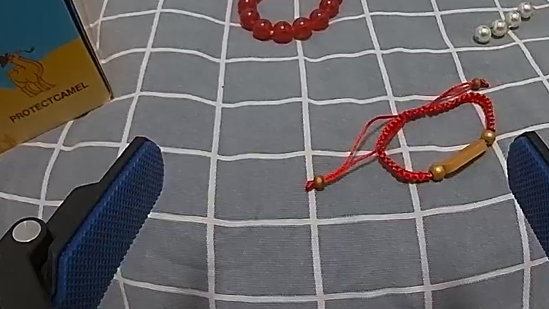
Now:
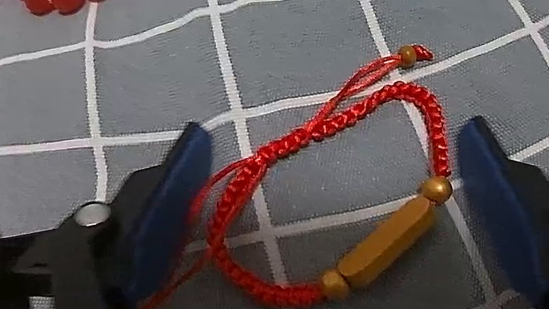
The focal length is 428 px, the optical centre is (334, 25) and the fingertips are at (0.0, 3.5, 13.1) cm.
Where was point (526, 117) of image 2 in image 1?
[536, 112]
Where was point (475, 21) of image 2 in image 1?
[513, 72]
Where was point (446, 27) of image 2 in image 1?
[497, 73]
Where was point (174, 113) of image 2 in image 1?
[353, 93]
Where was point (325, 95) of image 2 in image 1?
[434, 96]
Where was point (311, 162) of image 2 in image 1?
[427, 122]
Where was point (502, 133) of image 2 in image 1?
[523, 120]
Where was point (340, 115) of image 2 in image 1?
[441, 104]
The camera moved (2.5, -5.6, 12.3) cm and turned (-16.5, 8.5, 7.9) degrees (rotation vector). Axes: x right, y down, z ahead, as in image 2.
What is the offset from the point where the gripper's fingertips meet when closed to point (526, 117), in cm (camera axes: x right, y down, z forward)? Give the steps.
Match in image 1: (536, 112)
Lens distortion: noticeable, but triangulation still works here
Without the rotation = (536, 112) rotated by (16.5, -8.5, -7.9) degrees = (463, -36)
Disparity in y = -36 - 117 = -153 px
Pixels from centre = -36 - 25 = -61 px
Depth = (focal length * move down - pixels from centre * move ahead) / disparity = (428 * (-5.6) - (-61) * 12.3) / (-153) = (-2396.8 - (-750.3)) / (-153) = -1646.5 / (-153) = 10.8 cm
Right of the camera ~ 5.3 cm
Down from the camera ~ 2.6 cm
Offset = (right, down, depth) - fingertips = (5.3, 2.6, 10.8) - (0.0, 3.5, 13.1) = (5.3, -0.9, -2.3) cm
Is that point where the fingertips would close? no
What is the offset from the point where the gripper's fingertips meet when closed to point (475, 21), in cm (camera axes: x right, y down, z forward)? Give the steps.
Match in image 1: (513, 72)
Lens distortion: noticeable, but triangulation still works here
Without the rotation = (513, 72) rotated by (16.5, -8.5, -7.9) degrees = (441, -72)
Disparity in y = -72 - 21 = -93 px
Pixels from centre = -72 - 25 = -97 px
Depth = (focal length * move down - pixels from centre * move ahead) / disparity = (428 * (-5.6) - (-97) * 12.3) / (-93) = (-2396.8 - (-1193.1)) / (-93) = -1203.7 / (-93) = 12.9 cm
Right of the camera = (x - centre x) * depth / focal length = (475 - 334) * 12.9 / 428 = 4.2 cm
Down from the camera = (y - centre y) * depth / focal length = (21 - 25) * 12.9 / 428 = -0.1 cm
Offset = (right, down, depth) - fingertips = (4.2, -0.1, 12.9) - (0.0, 3.5, 13.1) = (4.2, -3.6, -0.2) cm
Is that point where the fingertips would close? no
